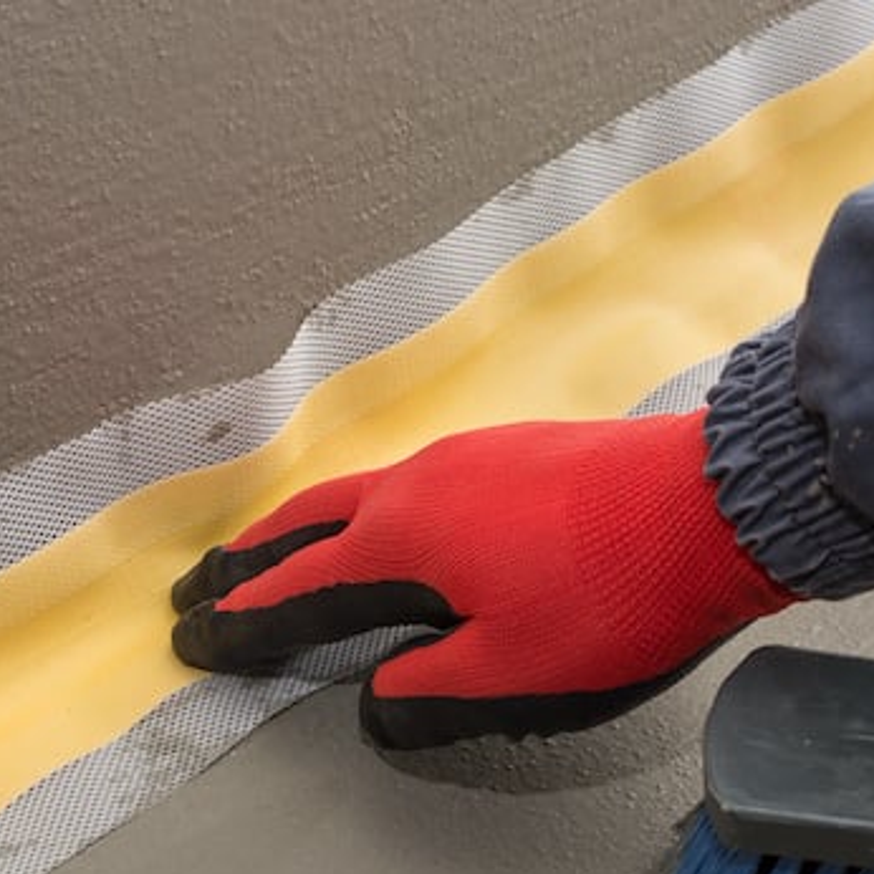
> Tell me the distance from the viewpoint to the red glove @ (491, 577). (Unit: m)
0.983
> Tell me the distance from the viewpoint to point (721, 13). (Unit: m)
1.165
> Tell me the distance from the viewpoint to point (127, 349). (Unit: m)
1.035
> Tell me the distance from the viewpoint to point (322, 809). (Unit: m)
1.034
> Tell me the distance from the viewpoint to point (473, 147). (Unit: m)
1.101
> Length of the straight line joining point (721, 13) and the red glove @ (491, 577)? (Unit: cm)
30.1
